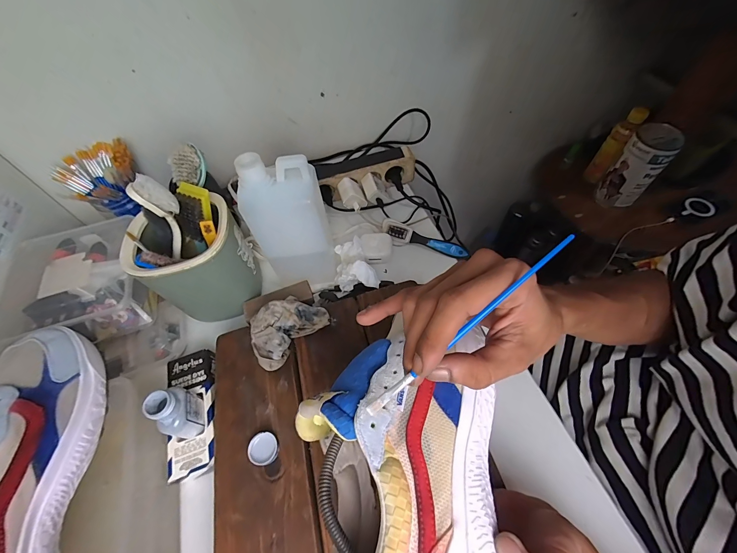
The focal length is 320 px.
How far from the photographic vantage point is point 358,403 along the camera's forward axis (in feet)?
0.735

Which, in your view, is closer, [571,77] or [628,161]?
[628,161]

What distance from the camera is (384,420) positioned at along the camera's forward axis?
0.226m

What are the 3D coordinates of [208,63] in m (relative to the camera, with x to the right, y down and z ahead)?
(-0.245, -0.327, 0.486)

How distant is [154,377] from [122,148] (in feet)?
1.131

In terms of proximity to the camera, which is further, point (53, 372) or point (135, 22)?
point (135, 22)

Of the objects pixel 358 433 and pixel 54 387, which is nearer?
pixel 358 433

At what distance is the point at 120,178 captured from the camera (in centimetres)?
48.4

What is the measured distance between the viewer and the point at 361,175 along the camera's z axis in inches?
22.12

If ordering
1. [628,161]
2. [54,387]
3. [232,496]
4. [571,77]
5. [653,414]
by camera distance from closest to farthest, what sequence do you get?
[54,387], [232,496], [653,414], [628,161], [571,77]

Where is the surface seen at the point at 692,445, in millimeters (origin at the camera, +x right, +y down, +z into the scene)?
(318, 166, 311)

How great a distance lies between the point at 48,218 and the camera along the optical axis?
52.2 cm

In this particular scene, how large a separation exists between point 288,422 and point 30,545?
7.96 inches

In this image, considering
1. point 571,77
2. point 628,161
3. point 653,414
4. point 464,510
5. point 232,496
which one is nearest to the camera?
point 464,510

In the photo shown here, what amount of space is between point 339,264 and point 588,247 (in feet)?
3.056

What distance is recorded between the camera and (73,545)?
0.325 meters

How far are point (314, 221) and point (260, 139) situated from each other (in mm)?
310

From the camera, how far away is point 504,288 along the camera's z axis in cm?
18.7

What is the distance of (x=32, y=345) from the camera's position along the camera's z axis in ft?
0.991

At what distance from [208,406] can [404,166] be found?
1.589 ft

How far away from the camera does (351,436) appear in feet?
0.697

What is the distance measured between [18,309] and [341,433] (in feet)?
1.579

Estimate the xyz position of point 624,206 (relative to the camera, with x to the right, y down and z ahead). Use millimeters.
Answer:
(606, -166, 749)
